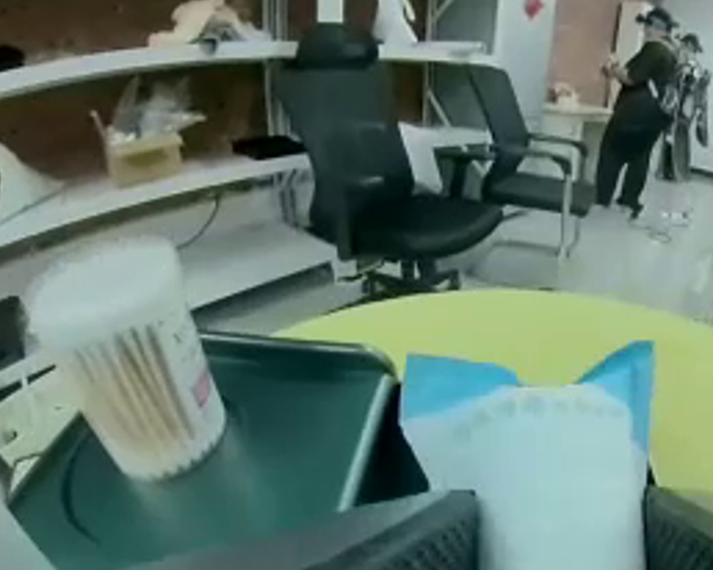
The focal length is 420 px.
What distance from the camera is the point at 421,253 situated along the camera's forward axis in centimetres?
134.3

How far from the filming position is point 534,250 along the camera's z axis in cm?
239.7

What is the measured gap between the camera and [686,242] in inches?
92.99

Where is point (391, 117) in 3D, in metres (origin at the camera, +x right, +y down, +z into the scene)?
(0.112, -0.698, 1.764)

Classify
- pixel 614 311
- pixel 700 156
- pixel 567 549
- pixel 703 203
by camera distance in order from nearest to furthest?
pixel 567 549 → pixel 614 311 → pixel 703 203 → pixel 700 156

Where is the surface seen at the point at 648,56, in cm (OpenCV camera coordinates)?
(193.3, -173.5, 232.0)

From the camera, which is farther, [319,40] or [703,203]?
[703,203]

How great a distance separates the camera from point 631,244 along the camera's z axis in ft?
7.805

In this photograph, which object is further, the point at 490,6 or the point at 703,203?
the point at 703,203

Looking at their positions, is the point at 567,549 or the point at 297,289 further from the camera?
the point at 297,289

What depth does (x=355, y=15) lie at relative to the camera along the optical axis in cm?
233.1

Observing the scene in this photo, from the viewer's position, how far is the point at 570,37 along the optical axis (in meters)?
3.405

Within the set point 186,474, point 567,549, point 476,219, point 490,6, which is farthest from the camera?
point 490,6

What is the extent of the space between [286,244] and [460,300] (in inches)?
73.68

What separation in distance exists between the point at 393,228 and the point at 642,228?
2.292 meters

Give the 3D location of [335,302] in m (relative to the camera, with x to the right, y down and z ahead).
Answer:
(-0.096, 0.083, 2.068)

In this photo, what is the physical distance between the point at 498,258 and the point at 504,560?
2.382 meters

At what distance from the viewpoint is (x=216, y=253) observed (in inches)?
87.99

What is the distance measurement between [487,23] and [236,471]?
2.650m

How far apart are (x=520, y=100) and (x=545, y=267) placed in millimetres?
1157

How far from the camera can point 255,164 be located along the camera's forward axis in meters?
1.770

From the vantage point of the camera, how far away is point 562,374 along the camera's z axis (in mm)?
321

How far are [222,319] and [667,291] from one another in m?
2.226
